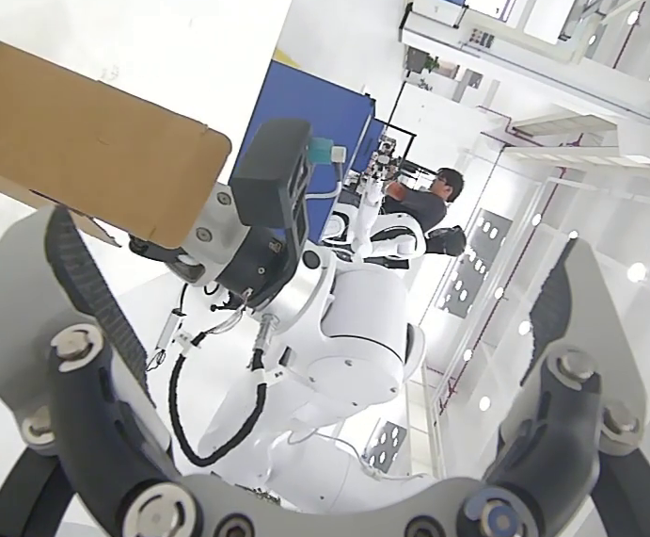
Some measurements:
[request] dist pixel (443, 39) to pixel (181, 0) in m?
[reply] A straight line from pixel (443, 39) to pixel (181, 0) would be 7.66 metres long.
[request] Depth reading at pixel (181, 0) in m?
[reply] Judging by eye, pixel (181, 0) is 0.45 metres from the camera.
[request] Depth comparison between pixel (442, 349) and pixel (227, 263): which is farther?
[reply] Comparing how far pixel (442, 349) and pixel (227, 263) are from the camera, the farther is pixel (442, 349).
[request] Depth of pixel (443, 39) minus depth of pixel (348, 117) in m?
[reply] The additional distance from the camera to pixel (443, 39), beyond pixel (348, 117), is 5.41 metres.
